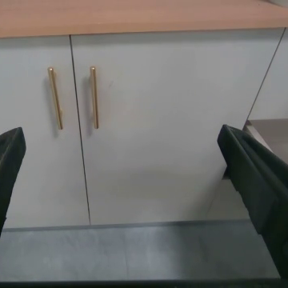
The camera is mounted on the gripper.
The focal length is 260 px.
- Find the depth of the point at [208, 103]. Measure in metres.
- The point at [208, 103] sits about 0.595 m away.
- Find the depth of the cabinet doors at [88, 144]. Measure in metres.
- The cabinet doors at [88, 144] sits about 0.615 m away.
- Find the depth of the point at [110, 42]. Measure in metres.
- The point at [110, 42] sits about 0.463 m away.
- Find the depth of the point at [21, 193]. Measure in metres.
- The point at [21, 193] sits about 0.695 m away.
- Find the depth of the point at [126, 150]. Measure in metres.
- The point at [126, 150] sits about 0.650 m away.
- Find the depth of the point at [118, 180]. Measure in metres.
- The point at [118, 180] sits about 0.722 m away.
